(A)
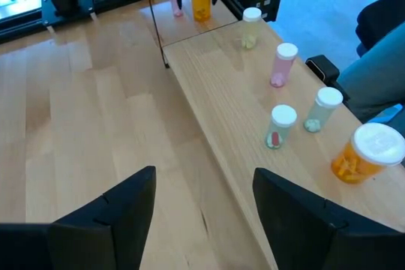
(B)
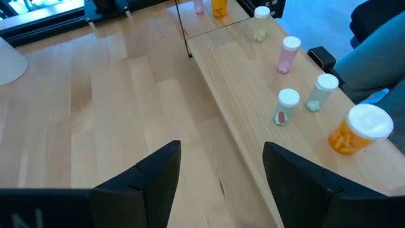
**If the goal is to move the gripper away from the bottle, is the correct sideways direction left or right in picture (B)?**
left

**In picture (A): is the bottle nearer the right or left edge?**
right

